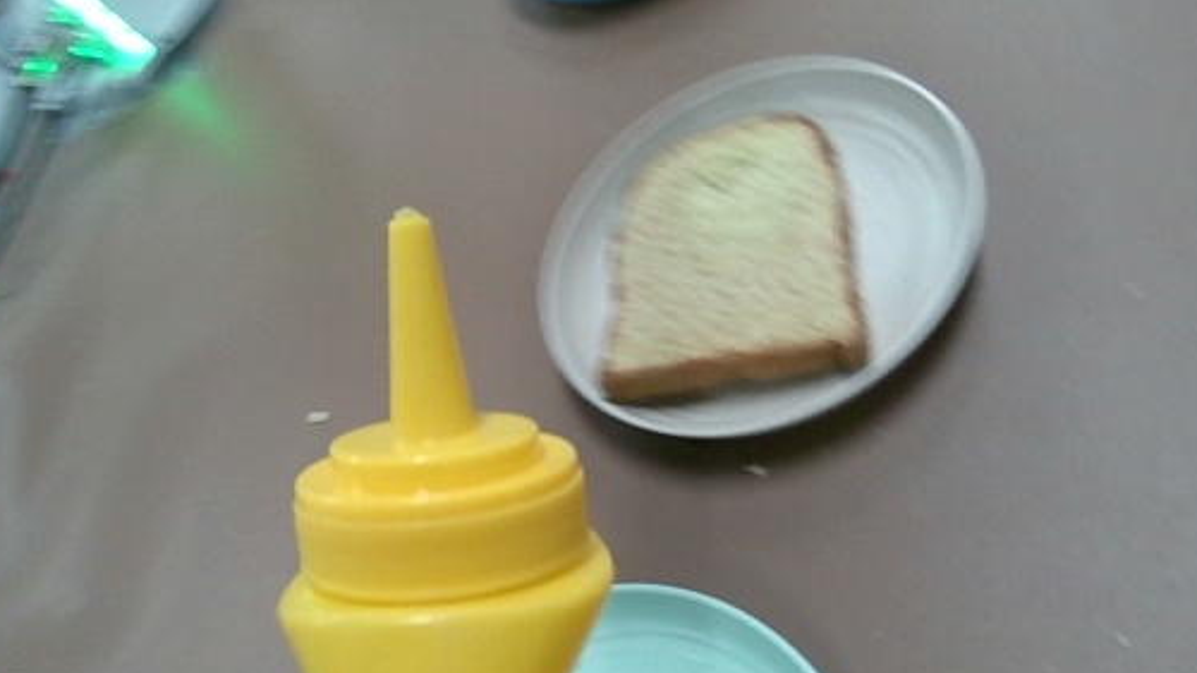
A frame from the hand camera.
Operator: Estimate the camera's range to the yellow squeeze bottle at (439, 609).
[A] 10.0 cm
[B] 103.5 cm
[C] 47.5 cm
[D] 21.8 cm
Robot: A
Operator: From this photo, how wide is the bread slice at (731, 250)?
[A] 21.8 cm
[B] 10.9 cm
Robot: B
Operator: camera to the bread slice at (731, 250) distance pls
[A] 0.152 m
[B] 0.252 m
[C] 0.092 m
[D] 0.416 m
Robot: D
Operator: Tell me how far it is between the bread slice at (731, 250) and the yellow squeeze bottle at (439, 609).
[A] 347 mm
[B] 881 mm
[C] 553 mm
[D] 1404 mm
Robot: A
